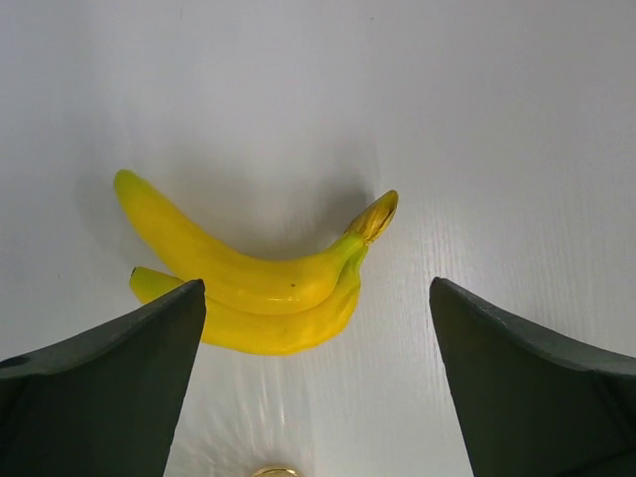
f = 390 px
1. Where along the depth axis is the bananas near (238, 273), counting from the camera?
23.5 centimetres
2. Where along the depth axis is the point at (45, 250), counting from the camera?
28.7 centimetres
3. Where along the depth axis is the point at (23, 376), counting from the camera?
6.2 centimetres
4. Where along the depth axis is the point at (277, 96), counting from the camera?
29.9 centimetres
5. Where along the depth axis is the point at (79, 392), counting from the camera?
7.3 centimetres
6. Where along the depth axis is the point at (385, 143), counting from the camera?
30.9 centimetres
